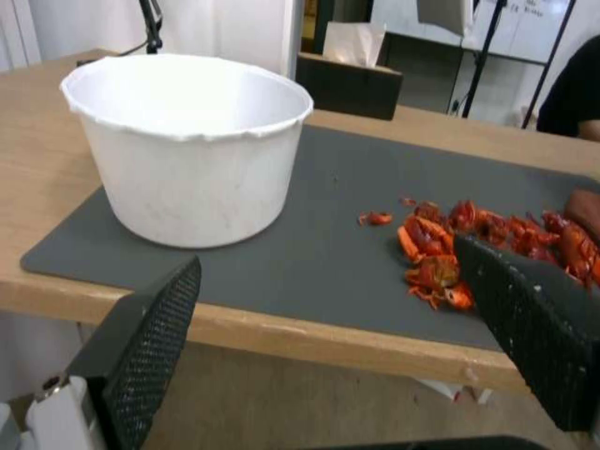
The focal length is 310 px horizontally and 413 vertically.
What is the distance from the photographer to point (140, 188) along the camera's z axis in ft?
0.852

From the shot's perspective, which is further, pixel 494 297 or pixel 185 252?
pixel 185 252

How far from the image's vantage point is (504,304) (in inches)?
3.37

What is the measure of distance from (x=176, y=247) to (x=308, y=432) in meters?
0.885

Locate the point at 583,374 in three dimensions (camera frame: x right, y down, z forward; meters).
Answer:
(0.060, 0.023, 0.065)

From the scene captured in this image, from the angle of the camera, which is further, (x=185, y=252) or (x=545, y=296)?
(x=185, y=252)

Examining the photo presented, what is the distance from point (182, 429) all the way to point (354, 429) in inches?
22.13

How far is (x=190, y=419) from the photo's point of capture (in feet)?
3.082

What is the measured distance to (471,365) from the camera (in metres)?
0.250

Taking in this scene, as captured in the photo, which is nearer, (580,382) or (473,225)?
(580,382)

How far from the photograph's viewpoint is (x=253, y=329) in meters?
0.245

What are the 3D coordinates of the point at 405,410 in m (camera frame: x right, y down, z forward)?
(0.385, 0.501, 1.123)

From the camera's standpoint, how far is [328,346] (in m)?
0.247

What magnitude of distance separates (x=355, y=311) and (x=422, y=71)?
2.655 m

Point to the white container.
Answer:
(187, 150)

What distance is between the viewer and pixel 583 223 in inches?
15.33

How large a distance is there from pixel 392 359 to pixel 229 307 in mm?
137

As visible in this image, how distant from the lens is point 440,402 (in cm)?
116.6
